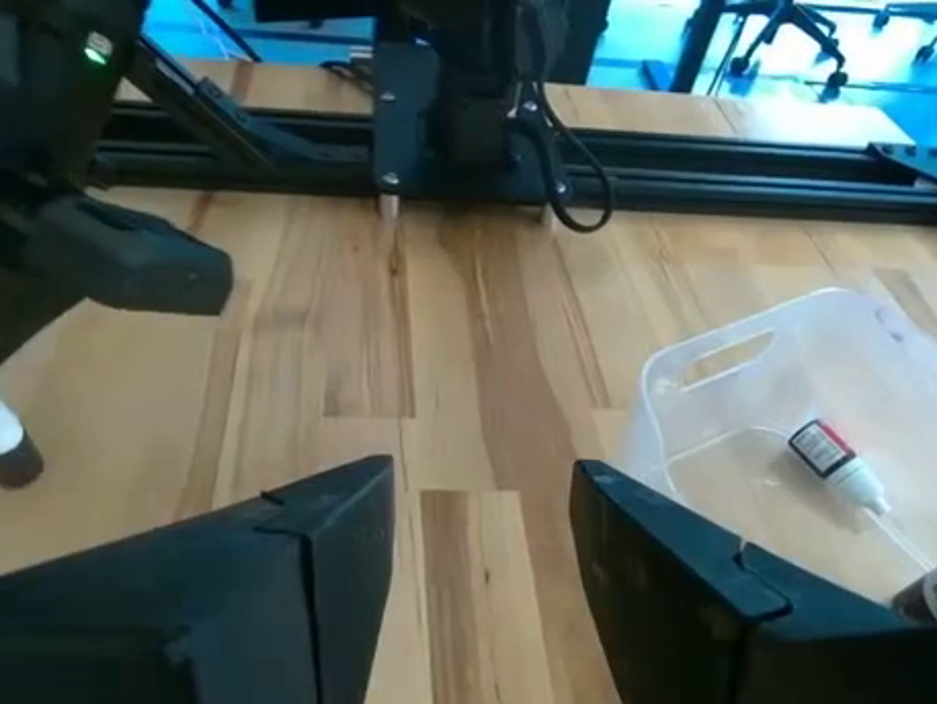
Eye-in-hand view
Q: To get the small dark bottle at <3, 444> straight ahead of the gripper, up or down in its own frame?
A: down
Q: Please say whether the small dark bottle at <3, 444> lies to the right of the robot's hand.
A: no
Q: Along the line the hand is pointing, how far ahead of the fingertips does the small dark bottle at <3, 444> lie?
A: around 5.3 inches
